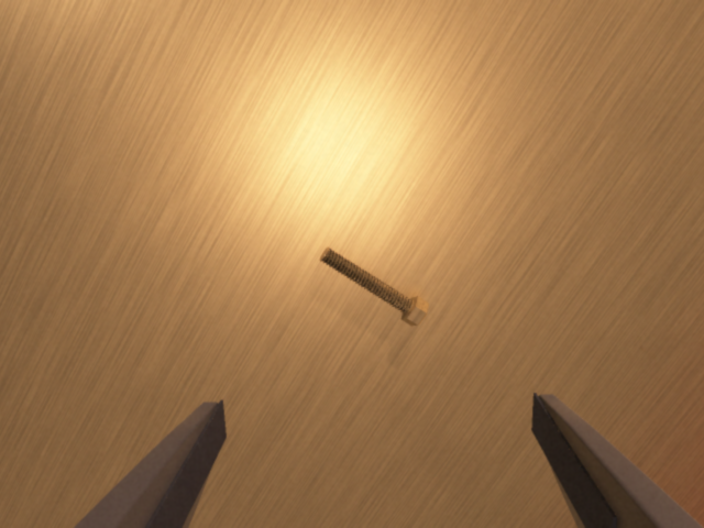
distance point (123, 63) to the bolt at (377, 287) (millimeters):
109
the bolt at (377, 287) depth value (millimeters):
184
farthest of point (83, 378) and point (123, 63):
point (83, 378)
depth at point (442, 50) (millimeters):
170
